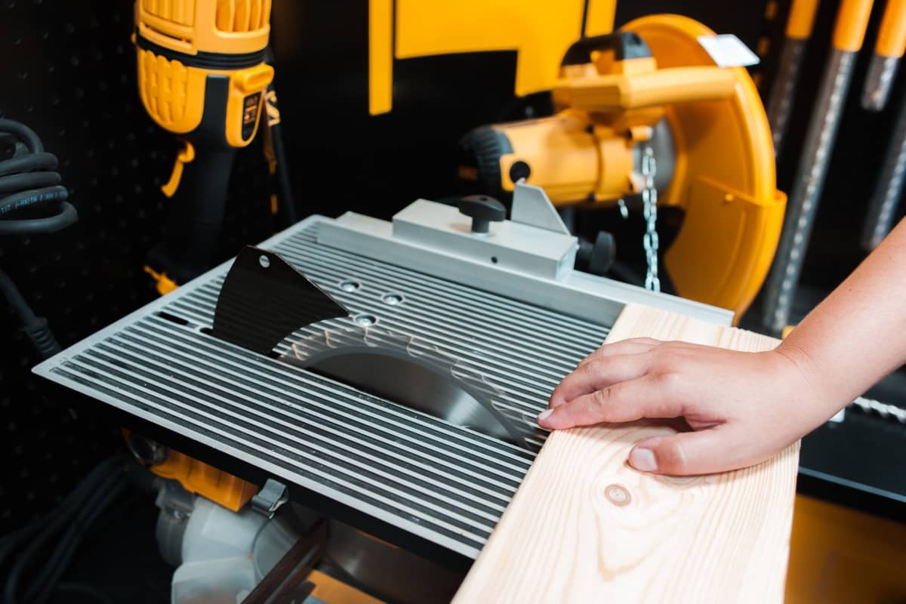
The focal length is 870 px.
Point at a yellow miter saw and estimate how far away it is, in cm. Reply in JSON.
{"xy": [655, 153], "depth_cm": 93.8}
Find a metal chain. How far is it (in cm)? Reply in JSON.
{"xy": [651, 217], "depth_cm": 86.8}
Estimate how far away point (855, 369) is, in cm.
53.0
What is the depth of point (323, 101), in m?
0.964
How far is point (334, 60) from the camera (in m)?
0.950
